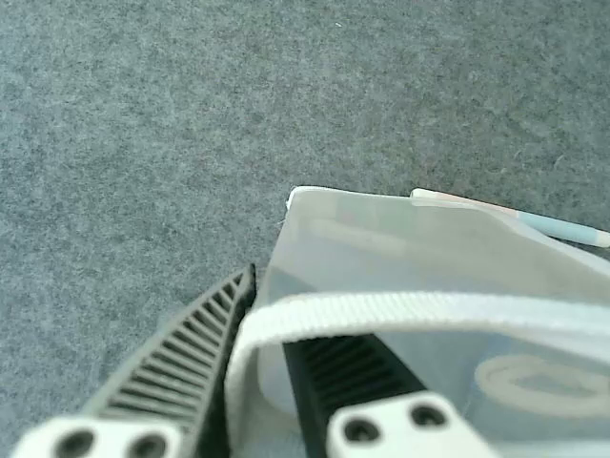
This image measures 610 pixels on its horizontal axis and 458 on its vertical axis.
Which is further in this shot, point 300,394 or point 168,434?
point 300,394

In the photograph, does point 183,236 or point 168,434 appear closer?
point 168,434

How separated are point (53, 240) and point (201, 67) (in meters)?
0.153

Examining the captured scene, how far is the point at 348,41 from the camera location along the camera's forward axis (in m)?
0.317

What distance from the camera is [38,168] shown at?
28.3cm

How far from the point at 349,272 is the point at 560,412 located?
0.507 ft

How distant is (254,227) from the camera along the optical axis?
0.929 feet

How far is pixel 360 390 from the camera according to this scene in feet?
0.267

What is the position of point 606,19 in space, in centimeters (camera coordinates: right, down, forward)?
(23.4, -16.4, 33.1)

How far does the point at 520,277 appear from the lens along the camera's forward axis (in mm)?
274

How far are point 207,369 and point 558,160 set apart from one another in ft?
1.010

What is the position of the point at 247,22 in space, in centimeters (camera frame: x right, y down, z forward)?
(-4.3, -15.2, 31.5)

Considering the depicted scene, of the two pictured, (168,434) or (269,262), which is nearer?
(168,434)

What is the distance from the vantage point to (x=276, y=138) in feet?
0.979

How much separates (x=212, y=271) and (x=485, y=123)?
0.219 m

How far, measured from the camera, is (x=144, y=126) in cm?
29.4

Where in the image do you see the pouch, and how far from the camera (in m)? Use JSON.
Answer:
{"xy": [410, 259], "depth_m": 0.274}

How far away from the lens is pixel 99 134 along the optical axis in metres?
0.290
